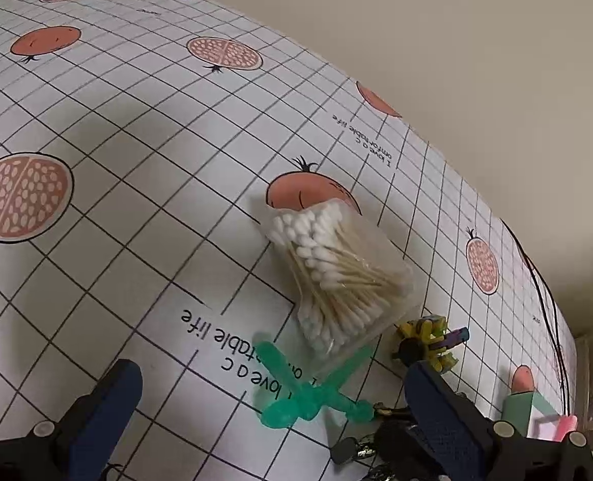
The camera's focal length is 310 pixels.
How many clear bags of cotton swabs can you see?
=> Just one
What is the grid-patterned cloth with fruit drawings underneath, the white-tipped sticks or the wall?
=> The white-tipped sticks
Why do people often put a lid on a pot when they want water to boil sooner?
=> The lid keeps heat and steam from escaping, so the water warms up faster.
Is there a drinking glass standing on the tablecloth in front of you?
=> No, I don't see a drinking glass on the tablecloth.
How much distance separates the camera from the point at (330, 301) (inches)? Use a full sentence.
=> From the viewpoint of this photo, the point at (330, 301) is 5.8 inches away.
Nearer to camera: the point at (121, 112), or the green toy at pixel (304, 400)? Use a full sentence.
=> Between the green toy at pixel (304, 400) and the point at (121, 112), the nearer to the camera turns out to be the green toy at pixel (304, 400).
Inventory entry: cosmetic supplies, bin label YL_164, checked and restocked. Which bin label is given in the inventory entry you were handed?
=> YL_164
